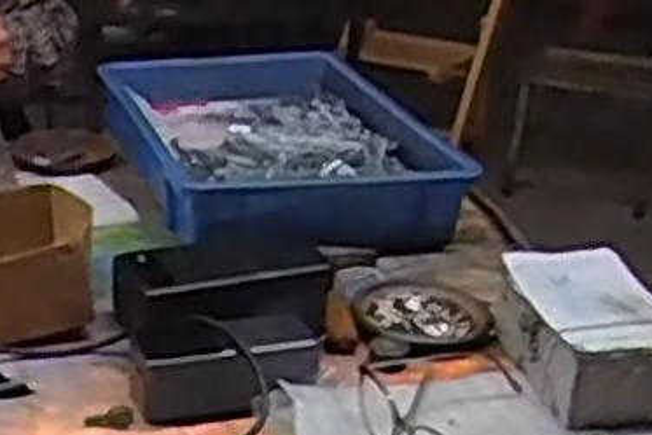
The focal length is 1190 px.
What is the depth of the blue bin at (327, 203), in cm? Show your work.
Edge pixels: (115, 138), (477, 162)
Physical size ≈ 35.3 cm
Apparent size = sqrt((477 - 115)^2 + (162 - 138)^2) = 363 px
Depth = focal length * physical size / apparent size = 1190 * 35.3 / 363 = 115.7 cm
